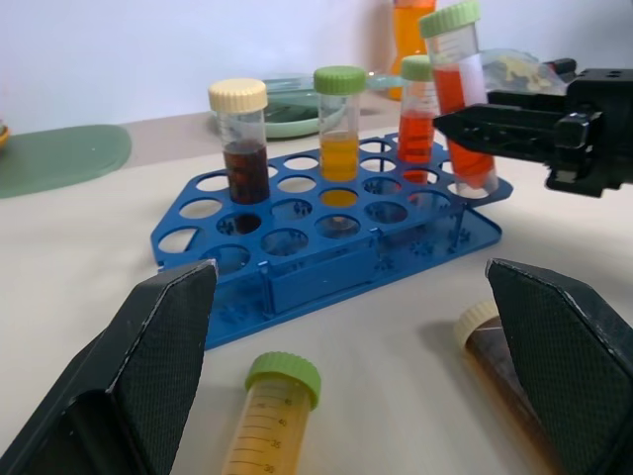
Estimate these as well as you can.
The width of the cream cap near 231,96 is 3.2 cm.
From the viewpoint of this photo, the green cap near 271,363 is 16.9 cm away.
